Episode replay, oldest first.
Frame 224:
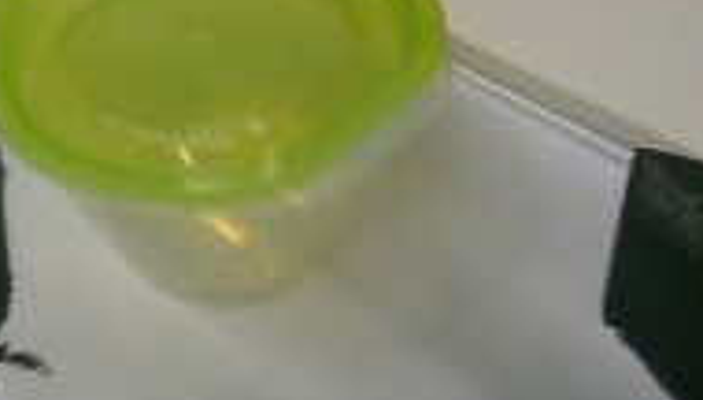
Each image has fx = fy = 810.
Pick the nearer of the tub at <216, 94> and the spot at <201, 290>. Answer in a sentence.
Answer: Looking at the tub at <216, 94> and the spot at <201, 290>, the camera sits closer to the tub at <216, 94>.
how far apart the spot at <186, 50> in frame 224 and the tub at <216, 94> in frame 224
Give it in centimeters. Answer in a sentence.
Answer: The spot at <186, 50> in frame 224 and the tub at <216, 94> in frame 224 are 1.7 cm apart.
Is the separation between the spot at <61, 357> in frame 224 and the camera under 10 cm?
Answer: no
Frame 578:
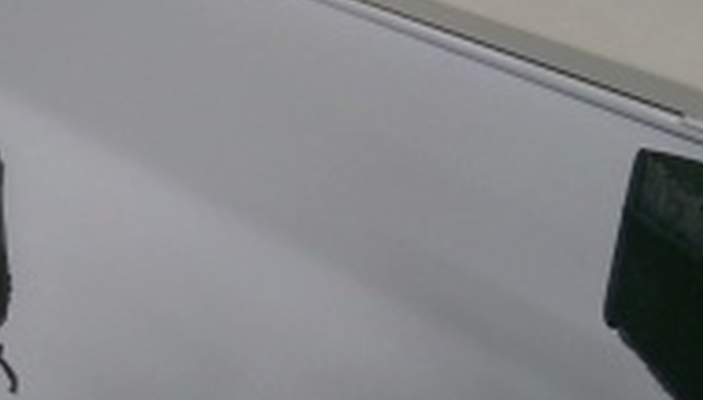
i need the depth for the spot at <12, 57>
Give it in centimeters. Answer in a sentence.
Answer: The scene depth at the spot at <12, 57> is 23.3 cm.
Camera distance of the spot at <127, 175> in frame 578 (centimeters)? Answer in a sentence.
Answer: The scene depth at the spot at <127, 175> in frame 578 is 20.4 cm.
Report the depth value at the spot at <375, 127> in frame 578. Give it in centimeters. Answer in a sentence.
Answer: The distance between the lens and the spot at <375, 127> in frame 578 is 21.7 cm.
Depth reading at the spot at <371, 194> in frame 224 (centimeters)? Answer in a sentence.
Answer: The camera's distance to the spot at <371, 194> in frame 224 comes out to 22.7 cm.
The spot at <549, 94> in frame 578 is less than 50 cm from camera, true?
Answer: yes
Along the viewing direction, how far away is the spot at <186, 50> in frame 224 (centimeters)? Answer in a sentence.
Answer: From where the picture was taken, the spot at <186, 50> in frame 224 is about 18.5 cm away.
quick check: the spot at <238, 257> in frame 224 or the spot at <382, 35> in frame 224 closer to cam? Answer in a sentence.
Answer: Between the spot at <238, 257> in frame 224 and the spot at <382, 35> in frame 224, the one more in the foreground is the spot at <382, 35> in frame 224.
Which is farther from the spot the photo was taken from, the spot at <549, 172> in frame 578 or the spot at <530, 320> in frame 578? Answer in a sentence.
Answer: Between the spot at <549, 172> in frame 578 and the spot at <530, 320> in frame 578, the one lying at greater depth is the spot at <549, 172> in frame 578.
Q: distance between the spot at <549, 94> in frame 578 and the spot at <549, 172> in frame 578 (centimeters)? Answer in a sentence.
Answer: The straight-line distance between the spot at <549, 94> in frame 578 and the spot at <549, 172> in frame 578 is 2.8 cm.
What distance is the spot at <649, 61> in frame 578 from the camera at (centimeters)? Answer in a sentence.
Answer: The spot at <649, 61> in frame 578 sits 21.4 cm from the camera.
